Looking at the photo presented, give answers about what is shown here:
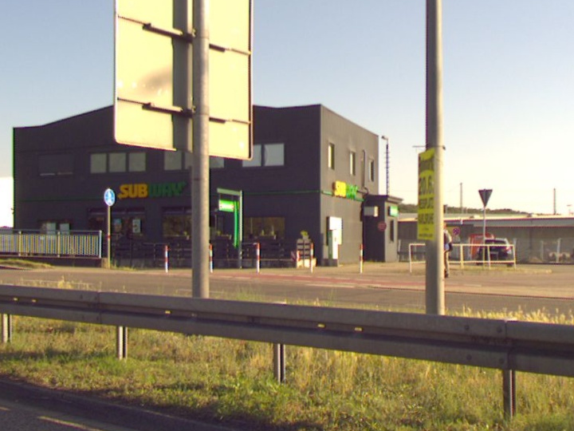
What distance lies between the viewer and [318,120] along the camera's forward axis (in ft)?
122

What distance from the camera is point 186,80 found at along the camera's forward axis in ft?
34.0

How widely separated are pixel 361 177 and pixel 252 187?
7905 millimetres

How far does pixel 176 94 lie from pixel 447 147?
370cm

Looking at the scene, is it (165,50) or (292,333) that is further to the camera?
(165,50)

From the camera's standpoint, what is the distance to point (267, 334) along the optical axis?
19.8 feet

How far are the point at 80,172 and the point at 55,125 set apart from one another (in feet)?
9.87

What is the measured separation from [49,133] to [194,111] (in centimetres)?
3464

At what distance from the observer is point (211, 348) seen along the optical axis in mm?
8754

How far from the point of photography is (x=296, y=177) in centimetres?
3724

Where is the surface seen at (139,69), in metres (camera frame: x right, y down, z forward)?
(-1.80, -1.74, 9.72)

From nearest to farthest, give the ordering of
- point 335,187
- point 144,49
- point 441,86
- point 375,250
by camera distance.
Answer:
point 441,86, point 144,49, point 335,187, point 375,250

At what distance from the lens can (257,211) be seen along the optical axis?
38.0 meters

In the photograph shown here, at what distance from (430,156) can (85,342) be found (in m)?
4.43

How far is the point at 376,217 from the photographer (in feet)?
143

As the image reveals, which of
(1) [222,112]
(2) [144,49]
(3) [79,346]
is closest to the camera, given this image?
(3) [79,346]

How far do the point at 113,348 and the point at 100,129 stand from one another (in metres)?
33.7

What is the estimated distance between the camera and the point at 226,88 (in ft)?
36.2

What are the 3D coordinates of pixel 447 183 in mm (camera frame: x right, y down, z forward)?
(1631, -310, 8127)

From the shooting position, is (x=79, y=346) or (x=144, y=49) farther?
(x=144, y=49)

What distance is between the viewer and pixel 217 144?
425 inches

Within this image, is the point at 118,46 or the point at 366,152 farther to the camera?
the point at 366,152

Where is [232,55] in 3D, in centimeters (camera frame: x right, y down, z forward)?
(-77, -217, 1112)
